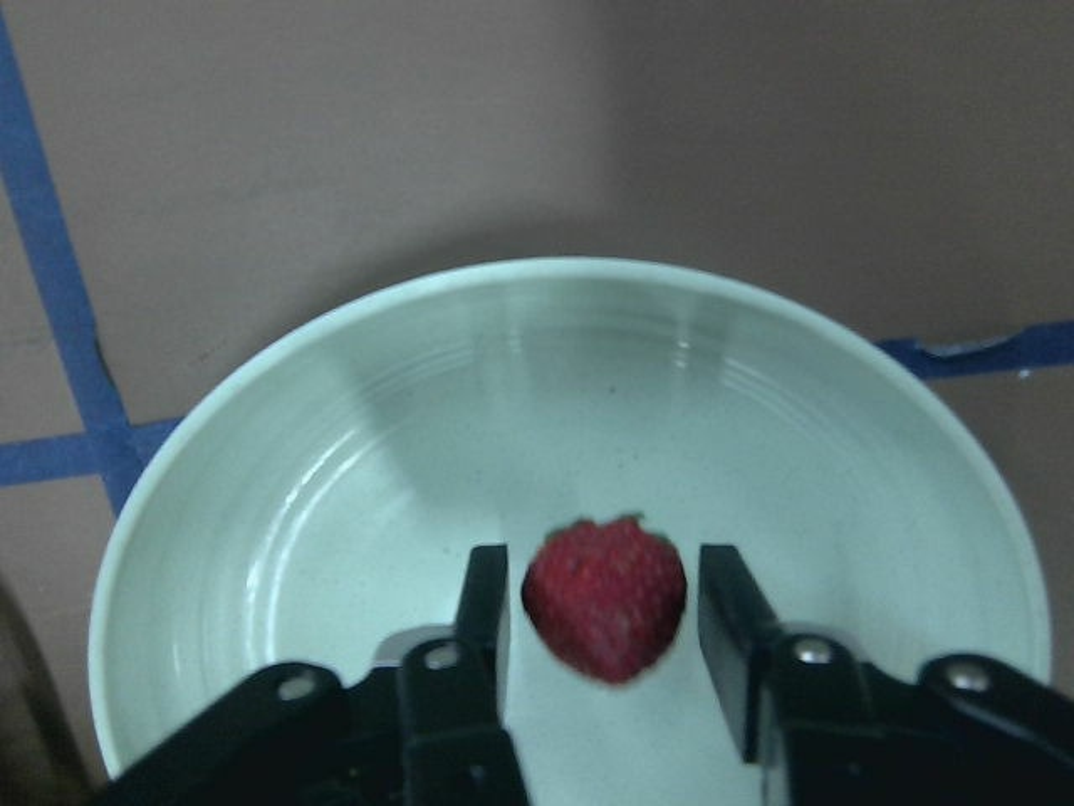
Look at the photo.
Before I pick it up, is the strawberry at x=604, y=596 wider than 7cm?
Options: Yes | No
No

the depth at the strawberry at x=604, y=596?
Options: 24.6cm | 14.3cm
14.3cm

